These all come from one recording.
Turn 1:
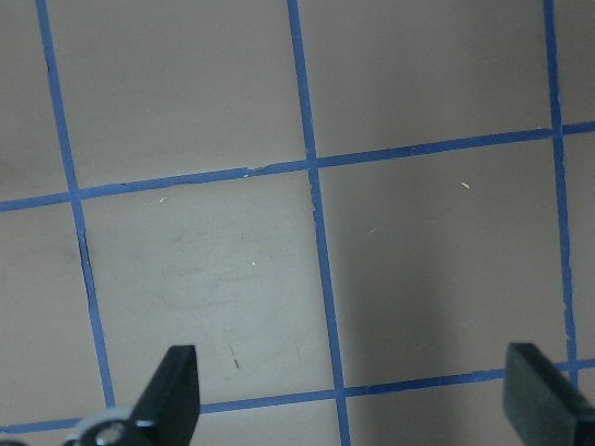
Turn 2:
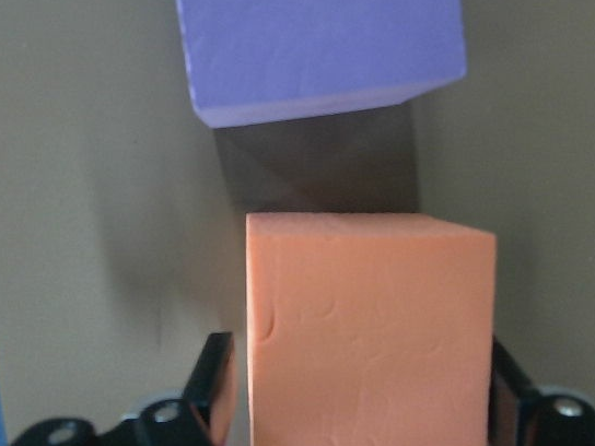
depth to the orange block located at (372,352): 11.8 cm
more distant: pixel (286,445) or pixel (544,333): pixel (544,333)
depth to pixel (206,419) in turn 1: 53.5 cm
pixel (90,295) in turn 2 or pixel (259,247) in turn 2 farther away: pixel (90,295) in turn 2
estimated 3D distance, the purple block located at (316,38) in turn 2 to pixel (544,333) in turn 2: 14.4 cm
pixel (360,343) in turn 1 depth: 51.8 cm
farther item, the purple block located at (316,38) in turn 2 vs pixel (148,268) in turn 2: pixel (148,268) in turn 2
